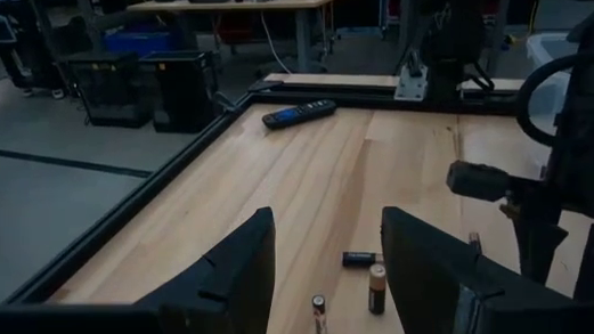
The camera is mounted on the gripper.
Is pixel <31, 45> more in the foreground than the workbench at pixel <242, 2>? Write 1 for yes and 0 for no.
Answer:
0
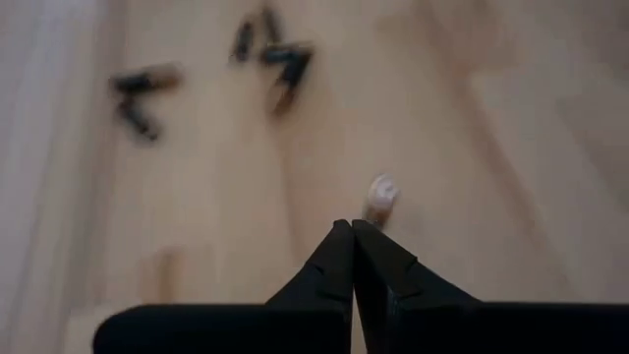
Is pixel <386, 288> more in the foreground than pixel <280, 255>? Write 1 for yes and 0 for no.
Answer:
1
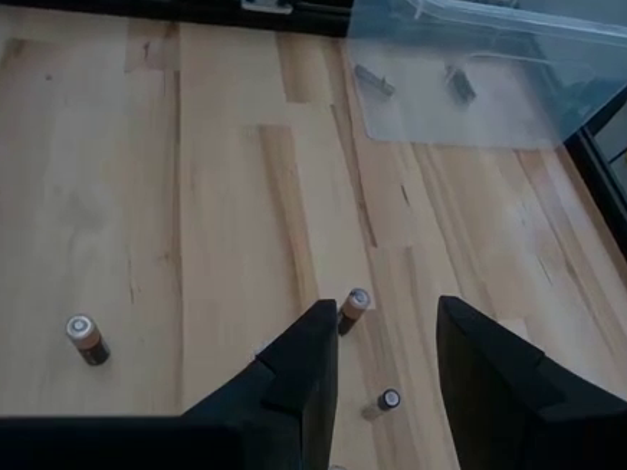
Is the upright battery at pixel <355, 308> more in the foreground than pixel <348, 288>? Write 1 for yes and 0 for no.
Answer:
1
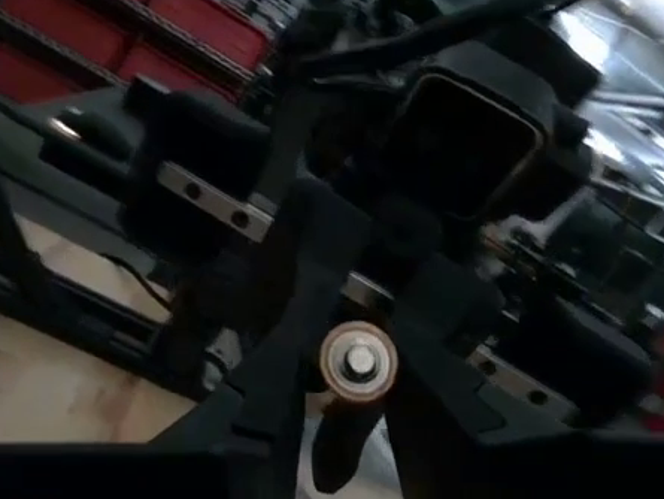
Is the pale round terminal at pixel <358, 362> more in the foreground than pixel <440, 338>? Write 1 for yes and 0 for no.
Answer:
1
